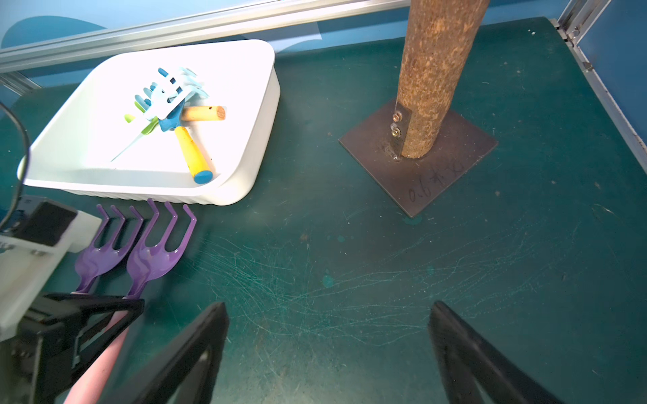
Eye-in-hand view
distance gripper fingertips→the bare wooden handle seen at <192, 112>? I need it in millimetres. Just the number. 413
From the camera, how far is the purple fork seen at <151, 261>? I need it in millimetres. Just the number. 297
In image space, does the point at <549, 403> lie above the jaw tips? no
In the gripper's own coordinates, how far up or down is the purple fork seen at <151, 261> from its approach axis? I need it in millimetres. 120 down
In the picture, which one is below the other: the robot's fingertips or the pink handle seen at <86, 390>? the pink handle seen at <86, 390>
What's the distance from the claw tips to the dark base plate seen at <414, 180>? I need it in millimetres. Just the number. 234
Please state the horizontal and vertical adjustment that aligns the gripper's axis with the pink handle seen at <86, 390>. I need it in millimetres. 240 to the left, 182 down
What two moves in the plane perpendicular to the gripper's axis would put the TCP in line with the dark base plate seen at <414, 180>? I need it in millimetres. 115 to the right, 27 down
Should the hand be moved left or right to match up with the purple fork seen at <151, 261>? left
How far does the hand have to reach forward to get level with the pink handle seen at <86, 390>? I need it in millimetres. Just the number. 57
